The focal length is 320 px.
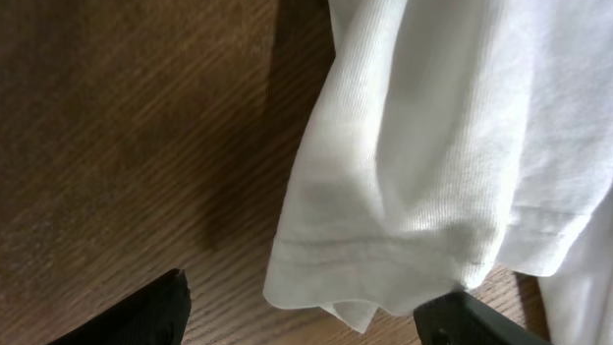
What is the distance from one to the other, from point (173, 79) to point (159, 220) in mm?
46

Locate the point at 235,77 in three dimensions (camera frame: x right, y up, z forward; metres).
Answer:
(-0.021, 0.028, 0.094)

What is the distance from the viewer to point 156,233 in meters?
0.105

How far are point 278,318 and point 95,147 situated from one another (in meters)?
0.083

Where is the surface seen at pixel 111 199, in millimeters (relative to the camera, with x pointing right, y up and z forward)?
(-64, -9, 103)

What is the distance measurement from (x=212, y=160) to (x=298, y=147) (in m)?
0.027

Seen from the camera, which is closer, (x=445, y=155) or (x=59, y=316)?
(x=445, y=155)

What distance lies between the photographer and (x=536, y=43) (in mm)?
73

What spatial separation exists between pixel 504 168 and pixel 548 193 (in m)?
0.015

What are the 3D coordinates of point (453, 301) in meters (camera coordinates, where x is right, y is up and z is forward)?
(0.034, -0.030, 0.075)

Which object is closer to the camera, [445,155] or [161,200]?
[445,155]

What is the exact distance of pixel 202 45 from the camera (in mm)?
92

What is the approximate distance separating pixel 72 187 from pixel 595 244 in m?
0.157

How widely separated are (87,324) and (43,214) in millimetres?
65

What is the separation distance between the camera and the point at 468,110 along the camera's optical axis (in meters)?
0.074

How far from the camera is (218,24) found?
0.091 meters

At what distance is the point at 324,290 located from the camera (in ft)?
0.311

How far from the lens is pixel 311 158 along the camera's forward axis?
8.6cm

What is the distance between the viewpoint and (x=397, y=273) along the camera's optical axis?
3.46 inches

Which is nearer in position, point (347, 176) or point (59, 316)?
point (347, 176)

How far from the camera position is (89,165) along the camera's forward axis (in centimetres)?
10.0
